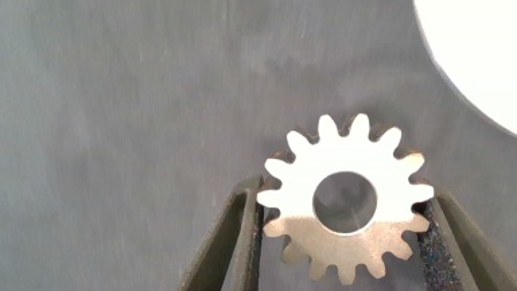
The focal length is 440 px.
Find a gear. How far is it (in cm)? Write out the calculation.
Location: (348, 152)
Endpoints: (328, 116), (360, 262)
Span in pixels = √((360 - 328)² + (262 - 116)²) = 149 px
Actual span ≈ 3.7 cm
Distance = focal length · actual span / span in pixels = 440 · 3.7 / 149 = 10.9 cm
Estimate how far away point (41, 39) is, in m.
0.171
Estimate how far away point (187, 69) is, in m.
0.172
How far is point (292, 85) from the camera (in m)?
0.173
